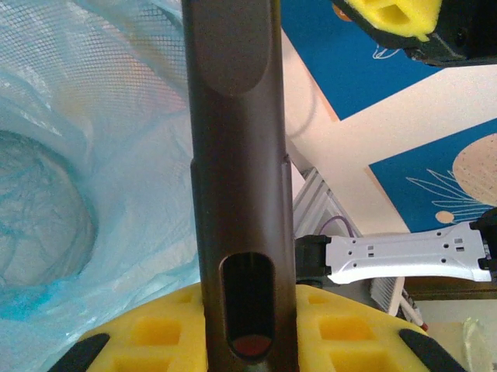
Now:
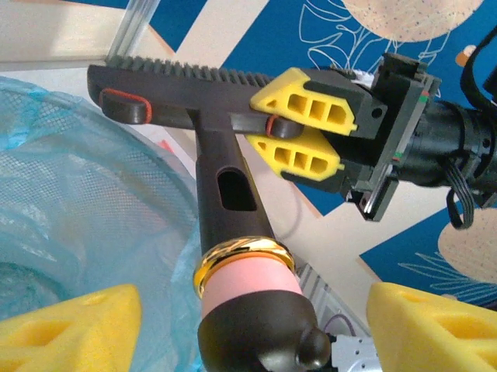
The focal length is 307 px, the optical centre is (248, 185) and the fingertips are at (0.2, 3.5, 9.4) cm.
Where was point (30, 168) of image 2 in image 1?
[20, 16]
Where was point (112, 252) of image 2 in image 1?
[123, 130]
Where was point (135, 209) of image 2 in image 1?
[148, 83]
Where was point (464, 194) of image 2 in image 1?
out of view
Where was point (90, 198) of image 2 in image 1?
[95, 65]
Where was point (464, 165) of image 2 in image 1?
out of view
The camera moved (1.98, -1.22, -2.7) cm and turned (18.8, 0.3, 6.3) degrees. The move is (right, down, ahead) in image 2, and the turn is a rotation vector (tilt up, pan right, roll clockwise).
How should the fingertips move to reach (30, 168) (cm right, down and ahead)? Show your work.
Same point in image 1: (20, 16)
Lens distortion: too large to triangulate
Depth by eye ≈ 26.5 cm
Right of the camera ≈ -19.1 cm
Down from the camera ≈ -1.5 cm
From the fingertips = (right, down, depth) - fingertips = (-19.1, -1.5, 26.5) - (0.2, 3.5, 9.4) = (-19.3, -5.0, 17.1) cm
Would closing now pinch that exact spot? no
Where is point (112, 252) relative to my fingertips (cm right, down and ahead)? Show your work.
Same point in image 1: (123, 130)
Lens distortion: small
Without the rotation = (123, 130) rotated by (-18.8, -0.3, -6.3) degrees = (121, 246)
Shift in x = 121 - 112 = 9 px, too small to triangulate
Depth by eye ≈ 31.2 cm
Right of the camera ≈ -14.0 cm
Down from the camera ≈ 6.9 cm
From the fingertips = (right, down, depth) - fingertips = (-14.0, 6.9, 31.2) - (0.2, 3.5, 9.4) = (-14.2, 3.4, 21.8) cm
Would closing now pinch that exact spot? no
